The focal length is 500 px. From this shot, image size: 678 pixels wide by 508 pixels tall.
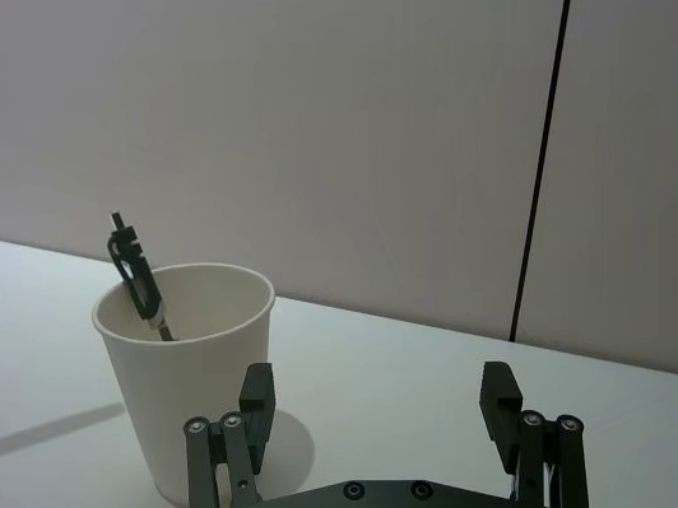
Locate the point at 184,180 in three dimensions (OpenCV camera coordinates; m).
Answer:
(-0.158, -0.075, 0.515)

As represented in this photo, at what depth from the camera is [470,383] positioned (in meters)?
0.382

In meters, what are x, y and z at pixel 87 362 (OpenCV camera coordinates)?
(-0.203, 0.087, 0.401)

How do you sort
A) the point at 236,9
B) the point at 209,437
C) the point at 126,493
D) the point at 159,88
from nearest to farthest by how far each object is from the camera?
the point at 209,437 < the point at 126,493 < the point at 236,9 < the point at 159,88

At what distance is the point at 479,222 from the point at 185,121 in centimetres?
29.3

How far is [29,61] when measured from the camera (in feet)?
1.744

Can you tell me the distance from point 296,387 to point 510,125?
257mm

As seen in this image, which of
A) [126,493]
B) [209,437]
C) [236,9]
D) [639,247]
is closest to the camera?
[209,437]

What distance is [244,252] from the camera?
521mm

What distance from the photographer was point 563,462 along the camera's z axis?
14.0cm

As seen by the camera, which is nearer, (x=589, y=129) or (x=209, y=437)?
(x=209, y=437)

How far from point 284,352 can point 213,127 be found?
0.222 metres

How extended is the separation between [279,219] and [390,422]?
0.231 meters

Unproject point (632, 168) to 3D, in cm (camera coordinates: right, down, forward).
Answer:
(21.3, -6.2, 35.9)

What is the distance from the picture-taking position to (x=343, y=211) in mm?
461

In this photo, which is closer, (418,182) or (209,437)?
(209,437)

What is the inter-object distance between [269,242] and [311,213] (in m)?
0.059

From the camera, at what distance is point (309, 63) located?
0.422 metres

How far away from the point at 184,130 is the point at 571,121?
34.6 centimetres

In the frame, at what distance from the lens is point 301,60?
424 mm

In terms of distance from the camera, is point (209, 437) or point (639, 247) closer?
point (209, 437)

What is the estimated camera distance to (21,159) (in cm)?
59.2

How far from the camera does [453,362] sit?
41.0 centimetres
